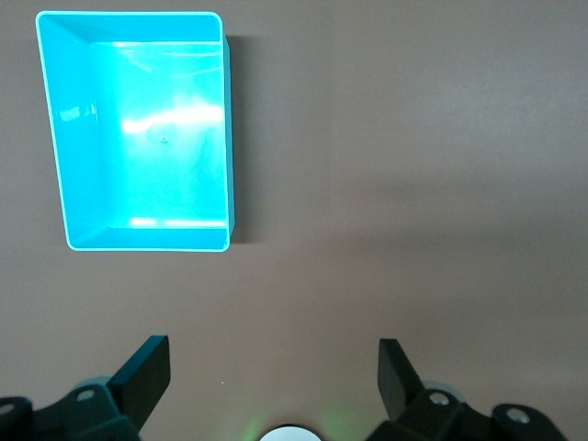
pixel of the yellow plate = no yellow plate visible
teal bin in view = yes
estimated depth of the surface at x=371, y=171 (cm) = 59.6
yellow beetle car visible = no
